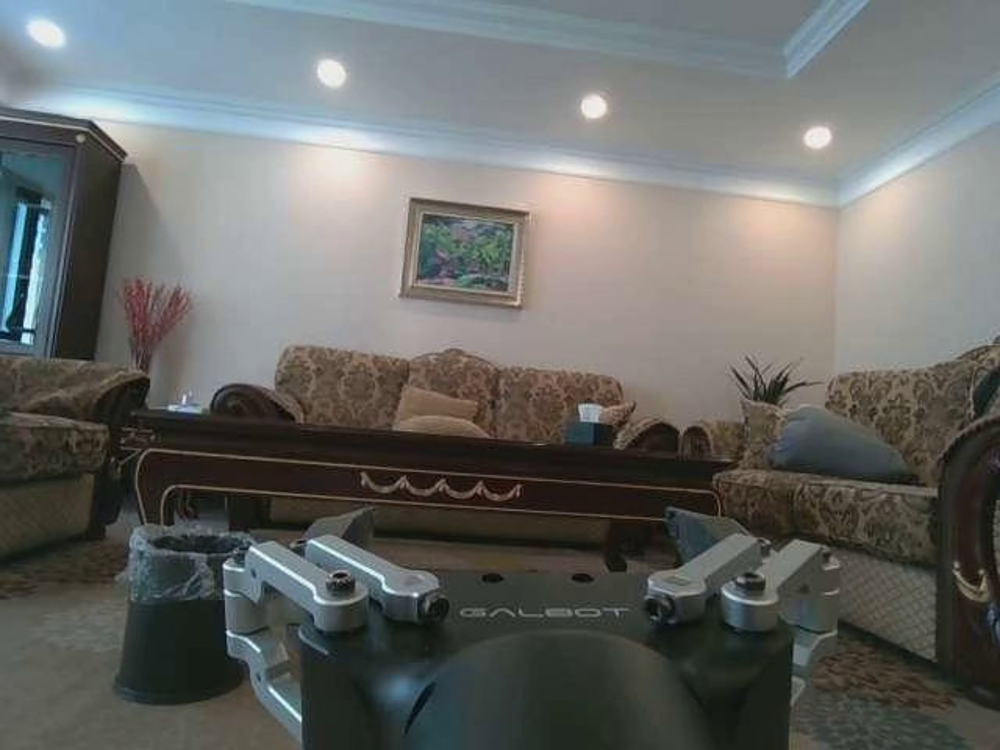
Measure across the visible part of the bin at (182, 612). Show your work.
Real size ~ 34.8 cm
Edges: (176, 704), (188, 526)
Apparent size = sqrt((188 - 176)**2 + (704 - 526)**2) = 178 px
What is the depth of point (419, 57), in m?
3.31
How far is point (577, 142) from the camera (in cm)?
410.5
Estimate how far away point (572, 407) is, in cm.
352.9
